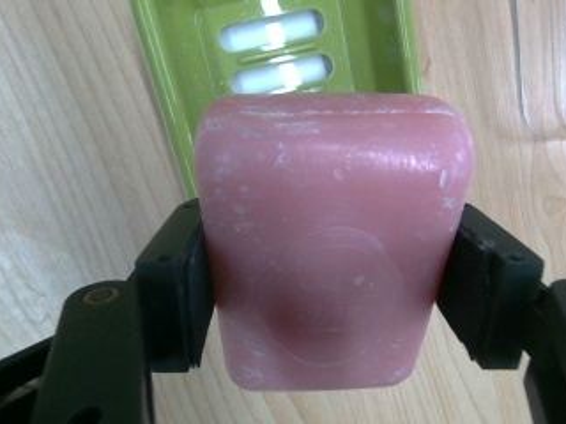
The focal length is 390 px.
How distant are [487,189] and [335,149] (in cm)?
15.8

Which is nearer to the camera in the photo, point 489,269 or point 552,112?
point 489,269

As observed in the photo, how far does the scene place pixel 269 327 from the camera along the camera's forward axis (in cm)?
8.3

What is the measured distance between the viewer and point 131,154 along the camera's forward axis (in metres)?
0.162

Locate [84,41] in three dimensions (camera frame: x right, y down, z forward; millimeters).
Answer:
(-77, -67, 152)

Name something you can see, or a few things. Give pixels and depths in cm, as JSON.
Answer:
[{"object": "pink soap", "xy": [328, 239], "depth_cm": 7.1}]

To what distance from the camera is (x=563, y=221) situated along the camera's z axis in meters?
0.197

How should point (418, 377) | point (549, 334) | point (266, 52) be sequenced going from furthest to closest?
point (418, 377)
point (266, 52)
point (549, 334)

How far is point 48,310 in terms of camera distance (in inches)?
6.68

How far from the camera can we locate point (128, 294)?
0.068 m

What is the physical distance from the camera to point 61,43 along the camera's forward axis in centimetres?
15.1

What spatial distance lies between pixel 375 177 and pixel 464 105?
0.143 m

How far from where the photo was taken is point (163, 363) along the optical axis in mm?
71

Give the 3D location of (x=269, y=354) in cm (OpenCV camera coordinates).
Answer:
(-0.3, 3.2, 8.6)

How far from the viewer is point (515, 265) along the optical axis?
0.065 meters

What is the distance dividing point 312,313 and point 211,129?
0.042 metres

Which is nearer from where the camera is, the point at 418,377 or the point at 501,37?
the point at 501,37

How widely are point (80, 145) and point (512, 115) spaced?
0.648ft
